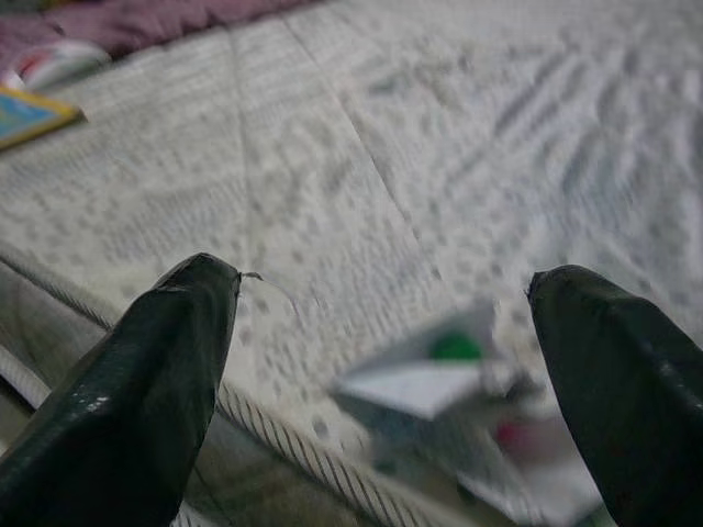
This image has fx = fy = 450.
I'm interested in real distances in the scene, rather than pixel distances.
Q1. I'd like to know the distance between point (255, 66) and point (293, 466). Tell me briefly.
A1. Straight-line distance, point (255, 66) to point (293, 466): 50 centimeters.

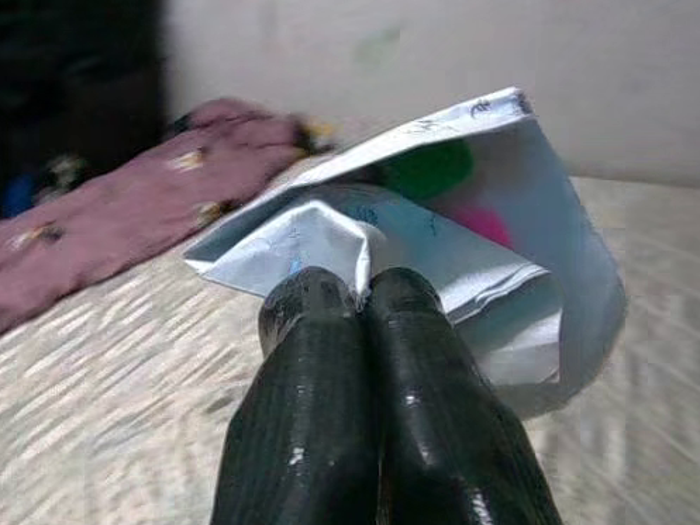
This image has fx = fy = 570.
Q2. I'd like to know the distance between point (555, 217) and point (173, 235). Tell me briefly.
A2. Straight-line distance, point (555, 217) to point (173, 235): 98 centimeters.

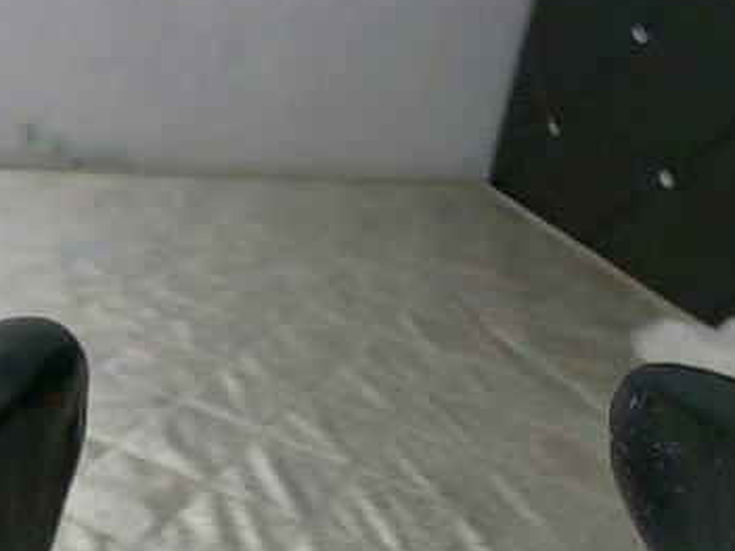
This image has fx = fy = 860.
Q3. I'd like to know the distance between point (562, 449) and point (470, 428). Tell me briefly.
A3. Straight-line distance, point (562, 449) to point (470, 428): 9 centimeters.

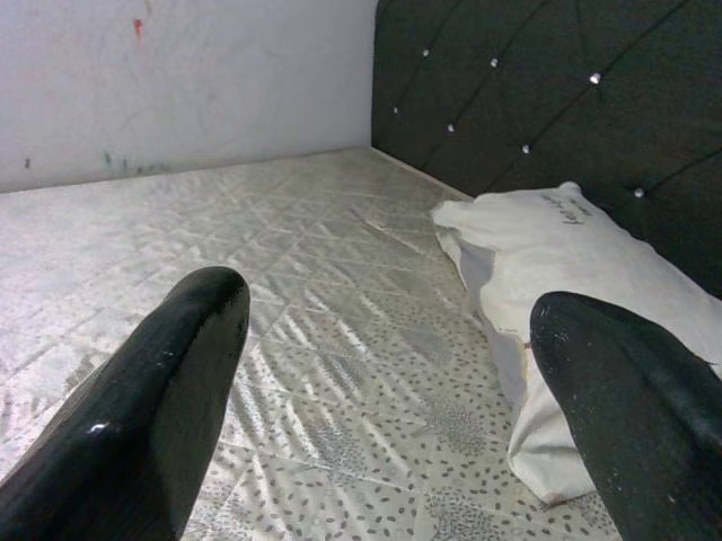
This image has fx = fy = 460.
Q4. I'd like to know the distance between point (231, 202) and point (439, 498). Tell me briefly.
A4. Straight-line distance, point (231, 202) to point (439, 498): 87 centimeters.

